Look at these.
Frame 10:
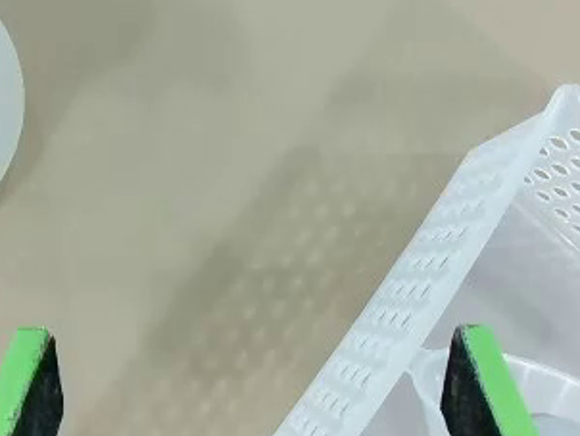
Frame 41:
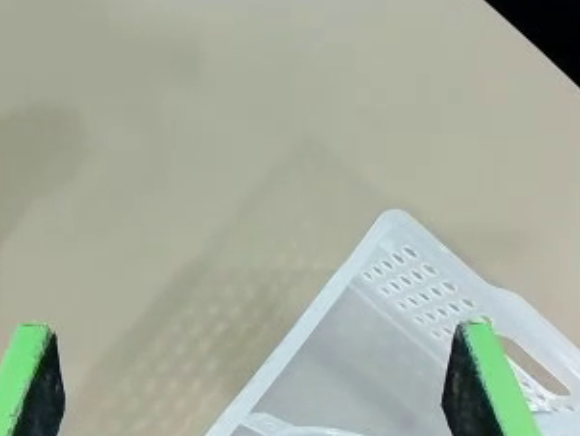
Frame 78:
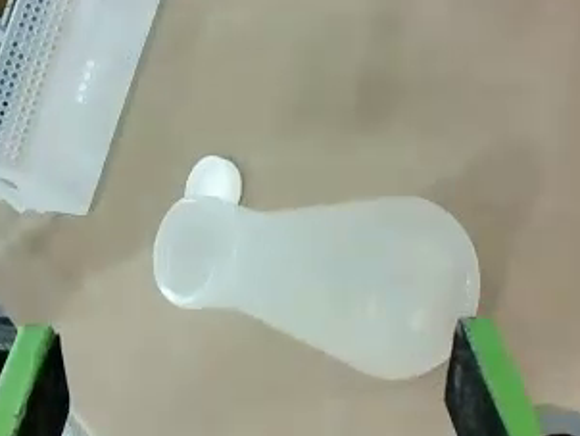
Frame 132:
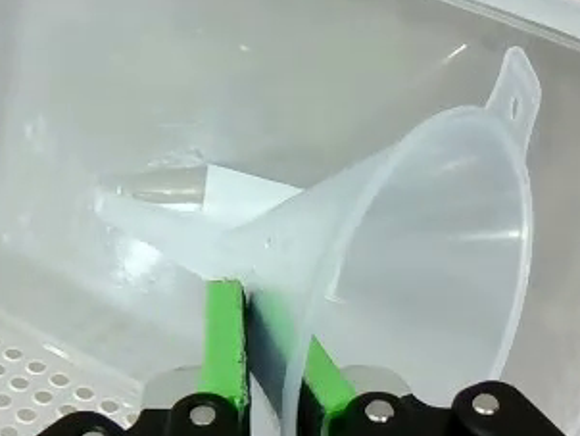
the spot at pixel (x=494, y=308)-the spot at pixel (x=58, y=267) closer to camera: spot at pixel (x=494, y=308)
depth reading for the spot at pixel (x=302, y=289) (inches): 5.5
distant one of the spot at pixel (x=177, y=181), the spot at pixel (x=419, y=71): spot at pixel (x=177, y=181)
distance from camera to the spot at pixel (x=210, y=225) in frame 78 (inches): 11.0
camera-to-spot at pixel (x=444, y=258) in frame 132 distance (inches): 7.8
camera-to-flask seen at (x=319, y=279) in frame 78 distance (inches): 11.6
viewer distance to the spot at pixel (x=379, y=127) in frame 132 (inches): 8.1
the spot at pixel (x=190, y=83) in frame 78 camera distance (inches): 23.4
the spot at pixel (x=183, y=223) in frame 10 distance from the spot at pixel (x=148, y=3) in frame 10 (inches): 3.5
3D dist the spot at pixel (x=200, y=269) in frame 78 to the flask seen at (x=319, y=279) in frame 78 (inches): 2.0
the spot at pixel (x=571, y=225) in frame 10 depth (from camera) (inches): 11.5
